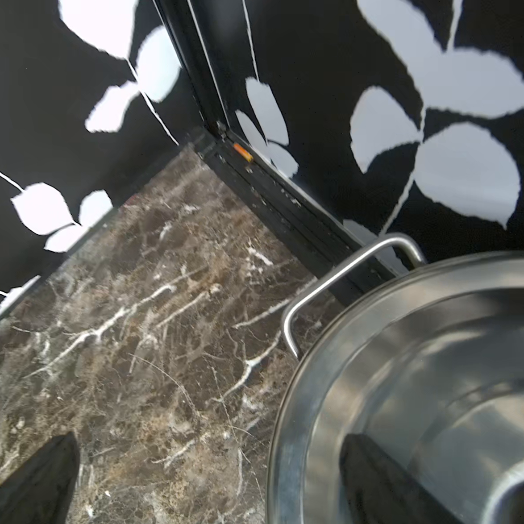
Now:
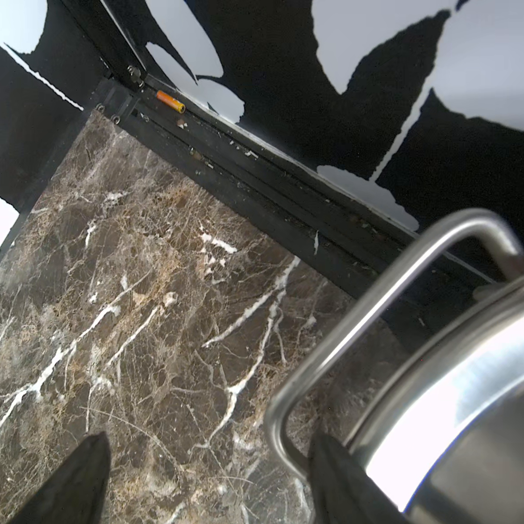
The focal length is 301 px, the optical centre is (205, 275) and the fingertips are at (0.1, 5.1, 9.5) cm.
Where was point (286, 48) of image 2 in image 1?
[332, 138]
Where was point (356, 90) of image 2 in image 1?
[372, 173]
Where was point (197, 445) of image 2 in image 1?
[214, 398]
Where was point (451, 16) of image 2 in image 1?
[420, 145]
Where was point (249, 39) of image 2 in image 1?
[309, 127]
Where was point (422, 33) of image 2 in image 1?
[407, 149]
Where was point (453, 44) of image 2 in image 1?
[425, 159]
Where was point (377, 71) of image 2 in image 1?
[384, 164]
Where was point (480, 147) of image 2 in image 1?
[441, 221]
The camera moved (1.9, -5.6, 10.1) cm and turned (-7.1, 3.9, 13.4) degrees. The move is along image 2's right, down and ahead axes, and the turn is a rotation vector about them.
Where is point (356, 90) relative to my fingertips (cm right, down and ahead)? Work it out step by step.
Same point in image 1: (372, 173)
Lens distortion: small
Corrected for the turn = (372, 173) rotated by (7.1, -3.9, -13.4) degrees = (322, 98)
Parallax in x = 322 − 356 = -34 px
Pixels from centre = 322 − 205 = 117 px
Depth = (focal length × move right − pixels from centre × move ahead) ÷ parallax = (301 × 1.9 − 117 × 10.1) ÷ (-34) = (571.9 − 1181.7) ÷ (-34) = -609.8 ÷ (-34) = 17.9 cm
Right of the camera ≈ 9.0 cm
Down from the camera ≈ -10.3 cm
Offset = (right, down, depth) − fingertips = (9.0, -10.3, 17.9) − (0.1, 5.1, 9.5) = (8.9, -15.4, 8.4) cm
Between the fingers? no
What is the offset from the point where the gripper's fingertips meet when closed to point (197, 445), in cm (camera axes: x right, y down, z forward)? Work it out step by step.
Same point in image 1: (214, 398)
Lens distortion: small
Corrected for the turn = (214, 398) rotated by (7.1, -3.9, -13.4) degrees = (217, 354)
Parallax in y = 354 − 445 = -91 px
Pixels from centre = 354 − 275 = 79 px
Depth = (focal length × move down − pixels from centre × move ahead) ÷ parallax = (301 × (-5.6) − 79 × 10.1) ÷ (-91) = (-1685.6 − 797.9) ÷ (-91) = -2483.5 ÷ (-91) = 27.3 cm
Right of the camera ≈ -0.7 cm
Down from the camera ≈ 14.4 cm
Offset = (right, down, depth) − fingertips = (-0.7, 14.4, 27.3) − (0.1, 5.1, 9.5) = (-0.8, 9.3, 17.8) cm
Between the fingers? no
